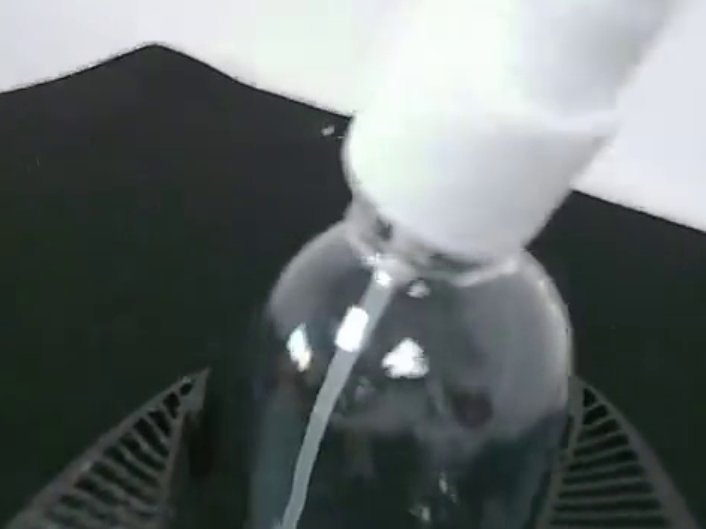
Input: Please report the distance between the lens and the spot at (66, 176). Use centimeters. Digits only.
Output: 29.3
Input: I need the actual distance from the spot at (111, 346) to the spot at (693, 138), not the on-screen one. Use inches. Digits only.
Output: 10.5
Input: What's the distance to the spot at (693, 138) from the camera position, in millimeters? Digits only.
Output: 320
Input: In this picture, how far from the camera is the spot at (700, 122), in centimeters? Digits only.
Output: 31.6
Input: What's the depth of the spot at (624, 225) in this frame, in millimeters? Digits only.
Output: 302
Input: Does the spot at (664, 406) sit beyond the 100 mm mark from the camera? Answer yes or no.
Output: Yes.
